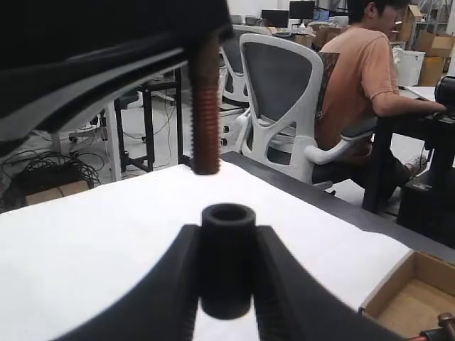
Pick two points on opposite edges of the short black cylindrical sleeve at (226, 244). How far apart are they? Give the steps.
True size ~ 3.6 cm
Endpoints: (224, 319), (228, 204)
Apparent size = sqrt((228 - 224)**2 + (319 - 204)**2) = 115 px
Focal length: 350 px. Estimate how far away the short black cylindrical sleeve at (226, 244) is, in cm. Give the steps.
Distance = focal length * true size / apparent size = 350 * 3.6 / 115 = 11.0 cm
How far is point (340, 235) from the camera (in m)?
0.57
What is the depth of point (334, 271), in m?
0.49
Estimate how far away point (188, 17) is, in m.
0.09
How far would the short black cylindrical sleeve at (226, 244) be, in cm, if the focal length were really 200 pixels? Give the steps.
Distance = focal length * true size / apparent size = 200 * 3.6 / 115 = 6.3 cm
